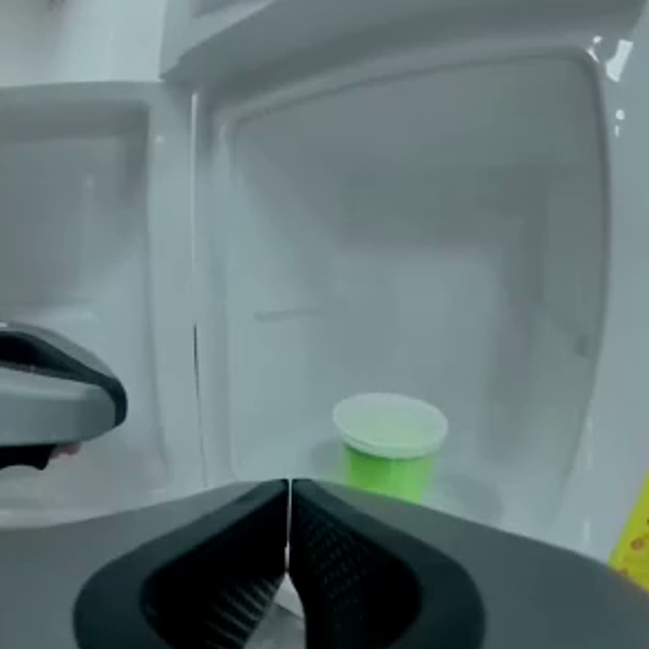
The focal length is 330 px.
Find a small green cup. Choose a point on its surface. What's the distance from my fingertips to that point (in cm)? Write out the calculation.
Where the fingertips would meet: pixel (270, 472), depth ~ 10.7 cm
Small green cup: pixel (394, 435), depth ~ 18.4 cm
Forward = object depth - fingertip depth = 18.4 - 10.7 = 7.7 cm
Right of the fingertips ~ 6.7 cm
Down from the fingertips ~ 1.7 cm
Total distance = sqrt(forward**2 + right**2 + down**2) = sqrt(7.7**2 + 6.7**2 + 1.7**2) = 10.3 cm
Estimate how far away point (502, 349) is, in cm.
27.2
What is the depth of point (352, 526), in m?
0.069
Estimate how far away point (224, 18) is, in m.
0.156
